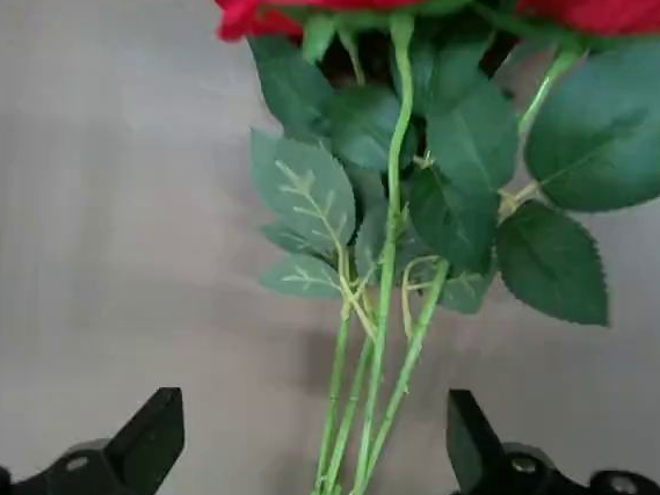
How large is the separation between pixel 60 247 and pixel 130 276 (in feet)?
0.140

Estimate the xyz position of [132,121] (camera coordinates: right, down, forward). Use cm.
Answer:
(-10.3, -6.6, 23.8)

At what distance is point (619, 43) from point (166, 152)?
0.204 meters

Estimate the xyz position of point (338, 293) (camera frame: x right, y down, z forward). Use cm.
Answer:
(0.4, 2.3, 22.5)

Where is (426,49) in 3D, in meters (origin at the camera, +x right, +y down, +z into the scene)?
(0.033, -0.067, 0.152)

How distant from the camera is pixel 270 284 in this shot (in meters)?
0.239

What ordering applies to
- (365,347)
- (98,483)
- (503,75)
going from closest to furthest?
(98,483), (503,75), (365,347)

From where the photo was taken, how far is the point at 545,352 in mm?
237

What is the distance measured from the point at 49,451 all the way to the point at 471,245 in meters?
0.282

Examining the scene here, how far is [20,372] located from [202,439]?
11.6cm

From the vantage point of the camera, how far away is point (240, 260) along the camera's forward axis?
9.66 inches

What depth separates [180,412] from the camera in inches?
5.58

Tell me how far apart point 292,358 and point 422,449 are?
0.091m

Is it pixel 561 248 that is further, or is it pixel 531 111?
pixel 531 111

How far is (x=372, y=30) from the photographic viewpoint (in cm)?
17.1

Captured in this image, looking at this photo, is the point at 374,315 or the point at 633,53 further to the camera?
the point at 374,315

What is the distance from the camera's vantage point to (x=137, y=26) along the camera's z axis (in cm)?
23.0

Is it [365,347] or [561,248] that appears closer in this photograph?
[561,248]

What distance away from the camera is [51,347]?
0.265m

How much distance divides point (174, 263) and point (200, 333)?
4.2 centimetres

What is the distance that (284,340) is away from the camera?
0.822ft

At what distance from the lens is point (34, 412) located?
27.4cm

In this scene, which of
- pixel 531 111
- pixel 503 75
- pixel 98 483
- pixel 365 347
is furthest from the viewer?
pixel 365 347
